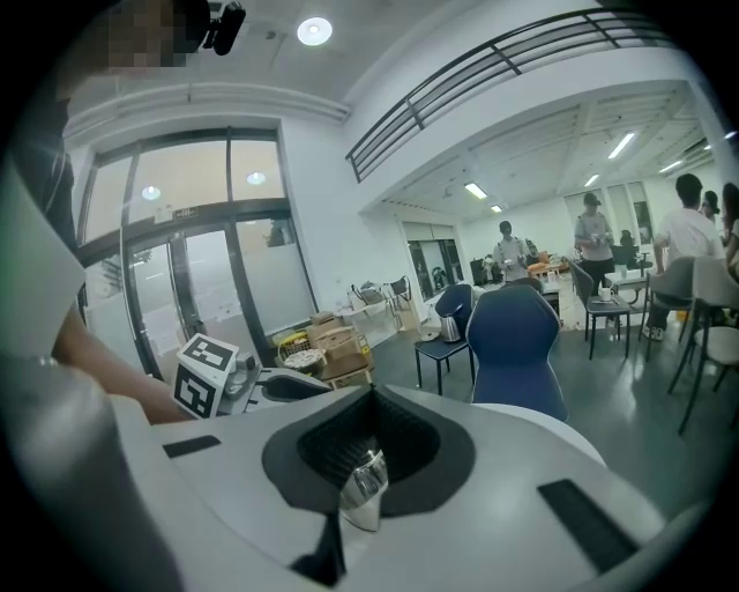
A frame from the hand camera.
**camera to point (373, 258) distance pls
Give it in meters.**
Close to 3.62 m.

**Is point (229, 242) nearer to the camera than point (464, 275), or the other way round?**
Should be point (229, 242).

**I need to know if point (448, 141) is closer than 0.85 m to the camera. Write 1 for yes and 0 for no.**
0

**Camera-to-point (273, 264) range? Give it in meters.**
Maybe 2.71 m.

**Point (405, 304) is how far from the camera? Give it in meters.**
Its depth is about 2.84 m.

**Guess how far point (336, 216) is from the lens. Give it in meters.**
3.12 m or so.

